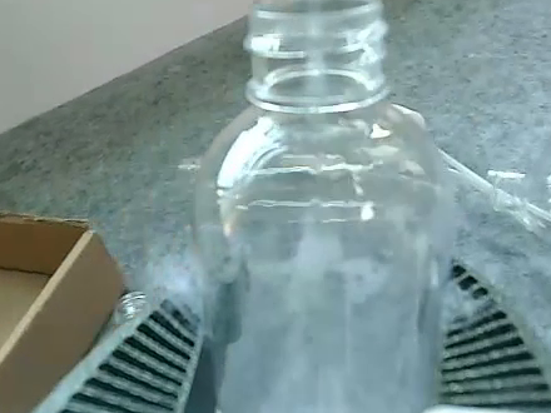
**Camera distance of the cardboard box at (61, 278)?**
~23.5 cm.

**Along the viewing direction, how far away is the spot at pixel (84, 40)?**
~41.5 cm.

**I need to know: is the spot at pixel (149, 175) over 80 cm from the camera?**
No.

